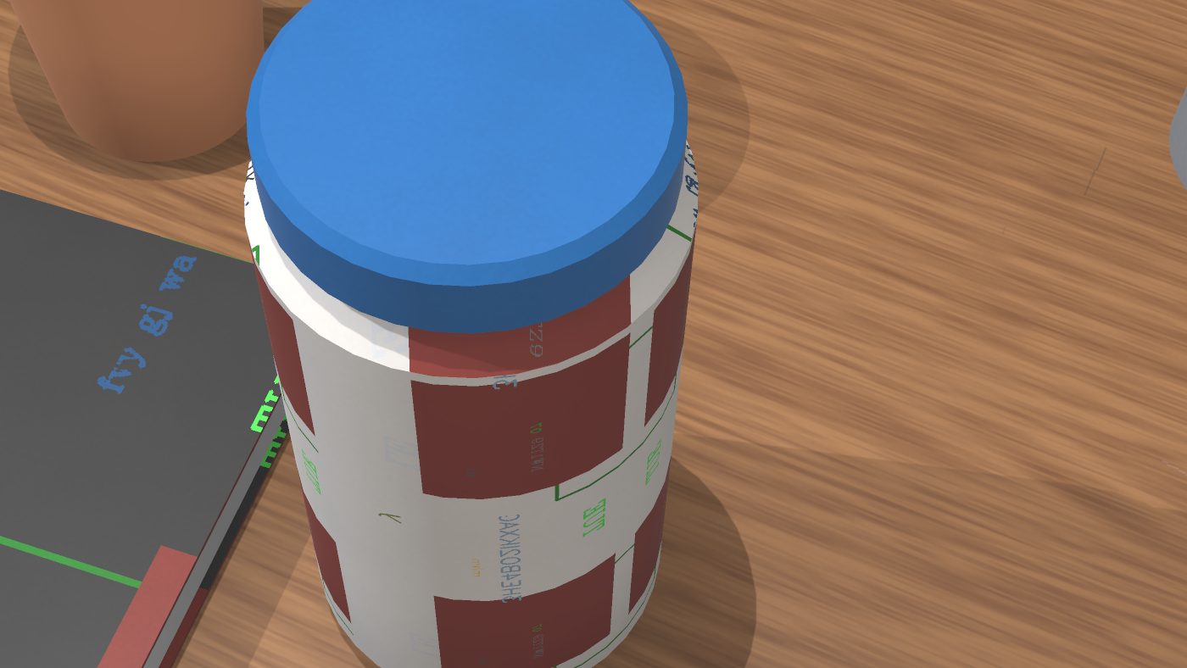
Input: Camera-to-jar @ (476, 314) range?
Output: About 10.0 inches from the camera.
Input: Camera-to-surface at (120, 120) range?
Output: About 16.4 inches from the camera.
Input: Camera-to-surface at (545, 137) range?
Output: About 10.2 inches from the camera.
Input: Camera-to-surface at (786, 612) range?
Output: About 14.6 inches from the camera.
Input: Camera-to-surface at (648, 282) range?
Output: About 10.6 inches from the camera.
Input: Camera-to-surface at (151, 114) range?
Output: About 16.3 inches from the camera.
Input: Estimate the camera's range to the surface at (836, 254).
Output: The camera is 16.5 inches from the surface at (836, 254).
